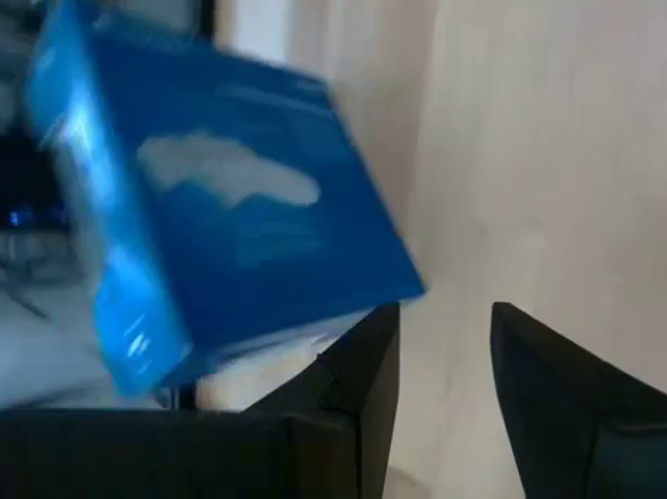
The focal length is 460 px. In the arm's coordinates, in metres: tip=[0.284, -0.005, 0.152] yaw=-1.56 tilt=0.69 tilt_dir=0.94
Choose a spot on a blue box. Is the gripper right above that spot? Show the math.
Blue box: pixel (212, 231)
Spot straight below the gripper: (591, 293)
Offset right in the picture ≈ -0.140 m
Offset up in the picture ≈ 0.032 m
Picture right, in the arm's axes = (cos(yaw), sin(yaw)) = (cos(-1.56), sin(-1.56)) = (0.011, -1.000)
Picture up, in the arm's axes = (-sin(yaw), cos(yaw)) = (1.000, 0.011)
Move = offset right · picture right + offset up · picture up = -0.140 · (0.011, -1.000) + 0.032 · (1.000, 0.011) = (0.030, 0.140) m
Goal = tip + move = (0.284, -0.005) + (0.030, 0.140) = (0.314, 0.135) m
Distance to move = √(0.030² + 0.140²) = 0.143 m
Lined up (within 0.02 m)? 0.143 ≥ 0.02, so no
